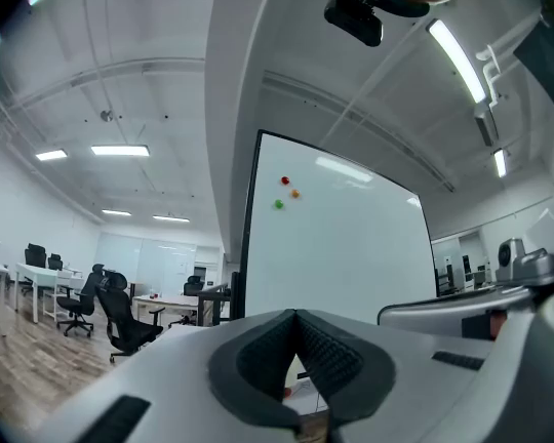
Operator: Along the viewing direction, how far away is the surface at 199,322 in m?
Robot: Around 1.108 m.
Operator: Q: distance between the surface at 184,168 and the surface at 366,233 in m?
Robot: Best guess: 3.913 m.
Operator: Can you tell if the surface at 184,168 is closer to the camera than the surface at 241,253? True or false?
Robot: False.
